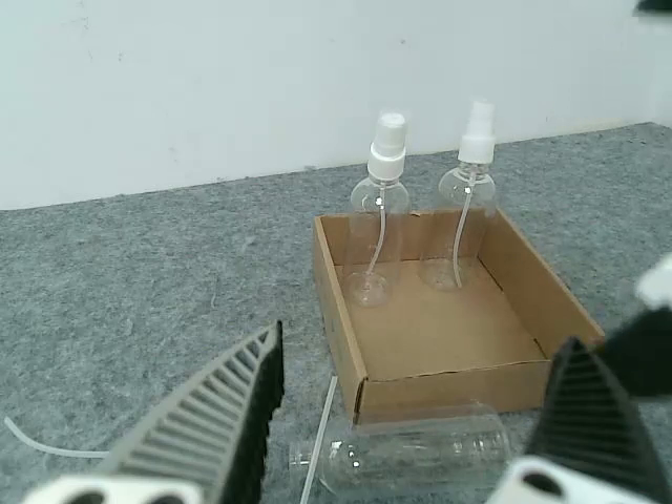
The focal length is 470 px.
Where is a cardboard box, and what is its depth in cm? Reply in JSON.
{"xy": [433, 349], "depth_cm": 36.3}
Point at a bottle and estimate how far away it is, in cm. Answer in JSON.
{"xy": [465, 205], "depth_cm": 38.1}
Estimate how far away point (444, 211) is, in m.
0.395
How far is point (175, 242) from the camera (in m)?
0.448
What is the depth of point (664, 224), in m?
0.515
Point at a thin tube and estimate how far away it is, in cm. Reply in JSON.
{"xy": [334, 380], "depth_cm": 33.0}
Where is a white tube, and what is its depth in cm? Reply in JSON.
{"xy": [76, 454], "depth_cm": 28.2}
